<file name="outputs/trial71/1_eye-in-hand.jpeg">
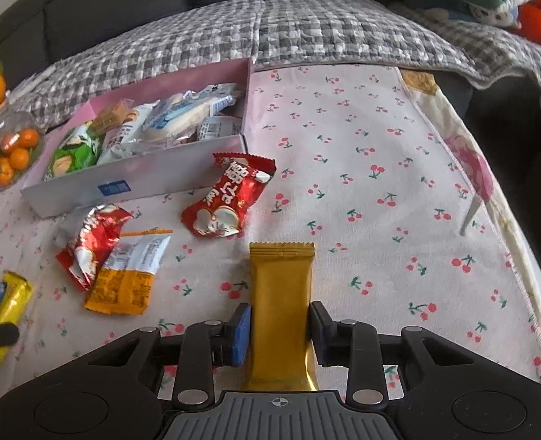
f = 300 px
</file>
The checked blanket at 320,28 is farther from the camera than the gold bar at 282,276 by 22.9cm.
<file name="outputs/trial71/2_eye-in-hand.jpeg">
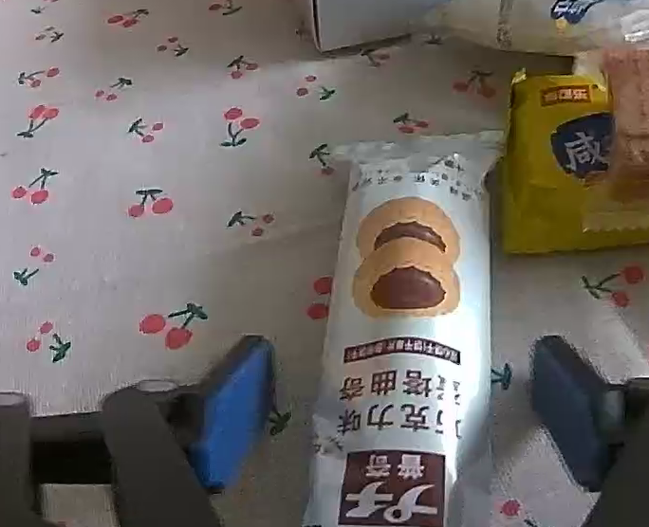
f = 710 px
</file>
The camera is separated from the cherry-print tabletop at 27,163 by 21.6cm.
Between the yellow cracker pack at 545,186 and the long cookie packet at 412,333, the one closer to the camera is the long cookie packet.
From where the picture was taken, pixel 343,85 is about 22.9cm away.
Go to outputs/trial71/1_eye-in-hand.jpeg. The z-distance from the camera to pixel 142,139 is 22.5cm.
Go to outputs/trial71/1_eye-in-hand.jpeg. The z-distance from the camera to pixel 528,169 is 37.9cm.
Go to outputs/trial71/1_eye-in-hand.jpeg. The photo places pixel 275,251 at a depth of 13.4cm.
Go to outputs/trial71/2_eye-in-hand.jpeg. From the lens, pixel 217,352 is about 16.9cm away.
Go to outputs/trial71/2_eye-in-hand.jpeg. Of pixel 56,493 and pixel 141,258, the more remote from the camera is pixel 141,258.
